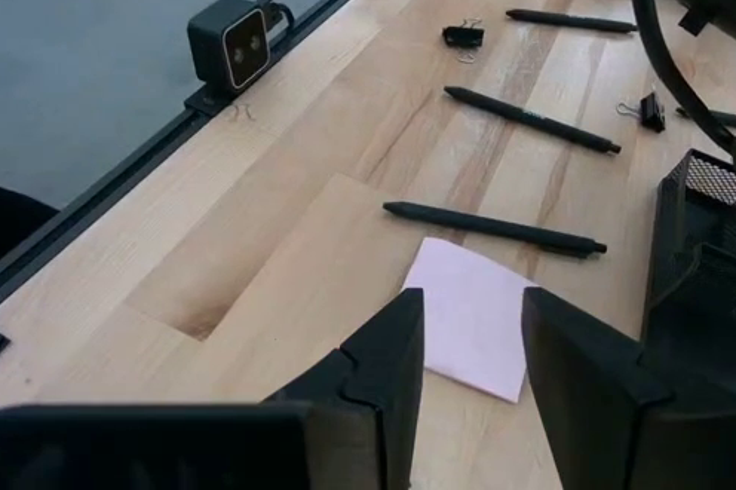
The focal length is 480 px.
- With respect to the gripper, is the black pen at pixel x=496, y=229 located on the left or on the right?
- right
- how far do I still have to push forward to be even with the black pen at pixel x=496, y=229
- 18.7 cm
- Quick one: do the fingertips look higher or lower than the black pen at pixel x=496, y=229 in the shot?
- lower
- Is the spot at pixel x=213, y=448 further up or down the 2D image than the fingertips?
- down
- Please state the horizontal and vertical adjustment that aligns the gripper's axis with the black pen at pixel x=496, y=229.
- right: 3.4 cm and down: 5.3 cm
